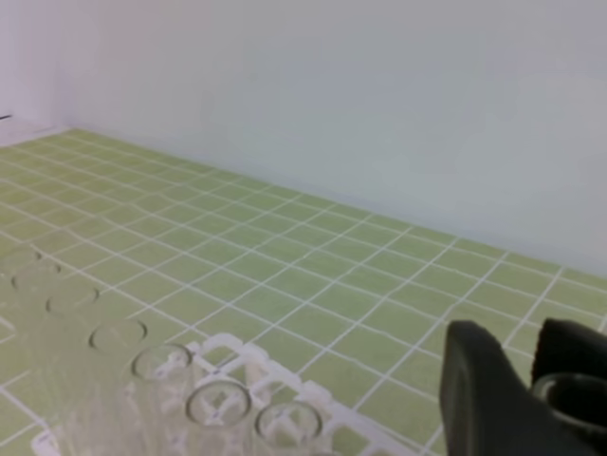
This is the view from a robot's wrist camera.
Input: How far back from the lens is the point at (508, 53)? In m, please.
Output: 0.492 meters, roughly.
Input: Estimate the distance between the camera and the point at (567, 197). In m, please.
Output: It's 0.506 meters away.
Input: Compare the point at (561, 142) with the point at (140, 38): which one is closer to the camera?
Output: The point at (561, 142) is closer to the camera.
